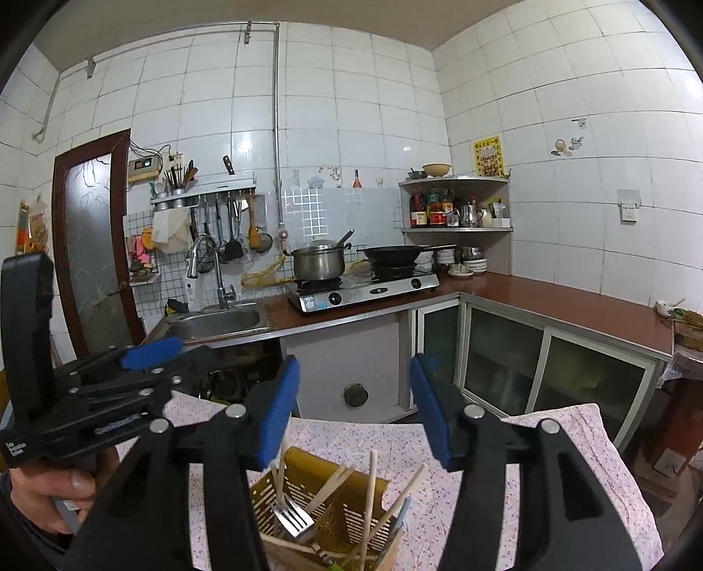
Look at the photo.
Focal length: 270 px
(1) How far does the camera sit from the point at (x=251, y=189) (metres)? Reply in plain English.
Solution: The camera is 1.33m from the point at (x=251, y=189).
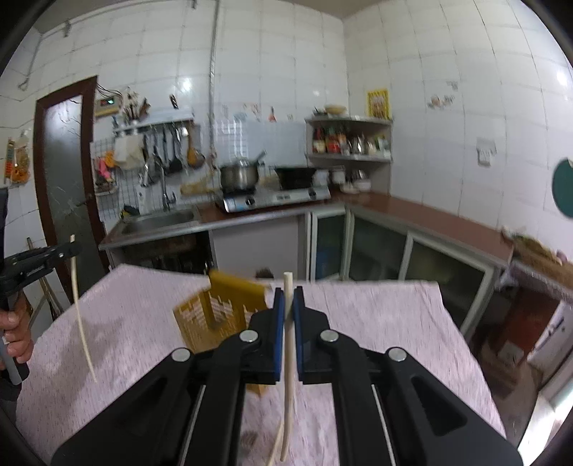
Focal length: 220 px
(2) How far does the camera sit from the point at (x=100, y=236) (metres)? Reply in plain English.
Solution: The camera is 1.24m from the point at (x=100, y=236).
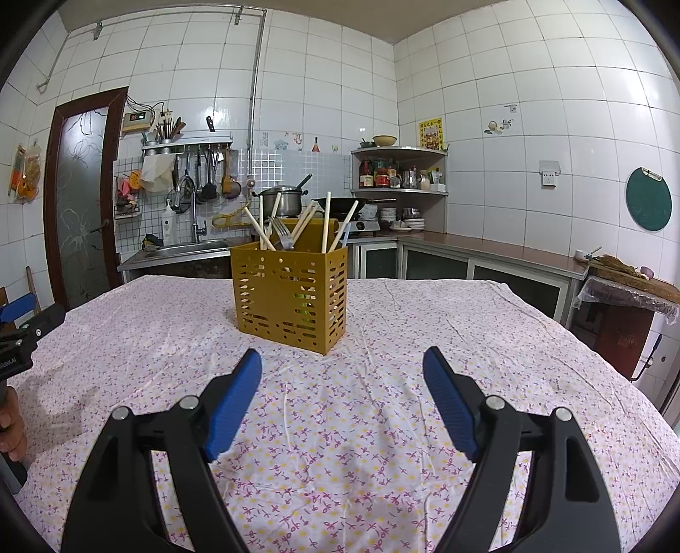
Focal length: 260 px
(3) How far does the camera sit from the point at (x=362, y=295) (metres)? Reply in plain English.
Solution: The camera is 0.54m from the point at (x=362, y=295).
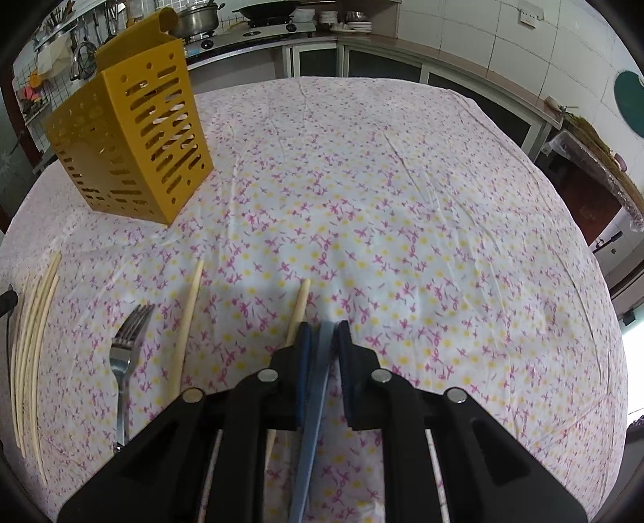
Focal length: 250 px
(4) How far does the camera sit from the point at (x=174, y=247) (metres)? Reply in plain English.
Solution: The camera is 0.15m from the point at (x=174, y=247).
